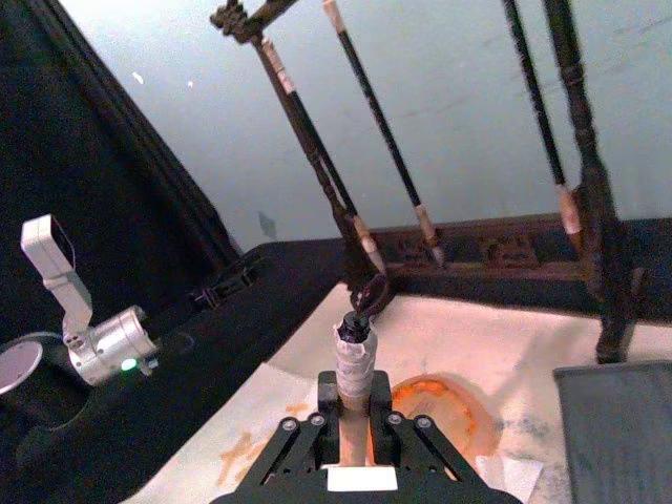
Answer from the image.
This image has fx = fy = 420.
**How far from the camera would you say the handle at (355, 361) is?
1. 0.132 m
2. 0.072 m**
1

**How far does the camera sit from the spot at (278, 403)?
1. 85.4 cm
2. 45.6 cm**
2

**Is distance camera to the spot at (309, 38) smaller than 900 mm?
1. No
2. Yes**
2

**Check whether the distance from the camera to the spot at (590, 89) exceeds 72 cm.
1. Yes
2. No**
2

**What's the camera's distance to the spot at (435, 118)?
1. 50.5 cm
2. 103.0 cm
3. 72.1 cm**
1

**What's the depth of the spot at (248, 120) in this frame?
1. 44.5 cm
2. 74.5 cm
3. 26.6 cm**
2

